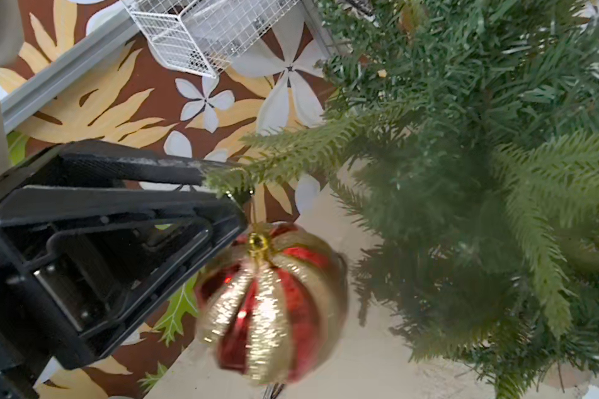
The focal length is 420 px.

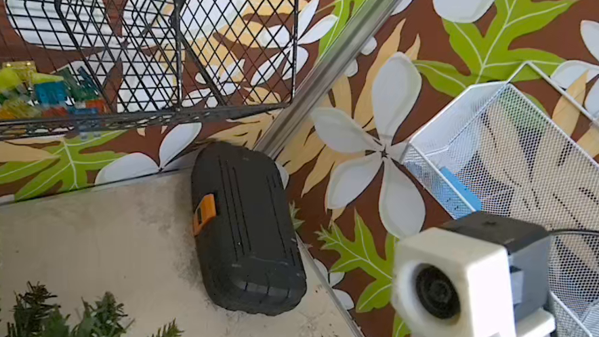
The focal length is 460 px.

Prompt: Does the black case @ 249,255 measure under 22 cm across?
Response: Yes

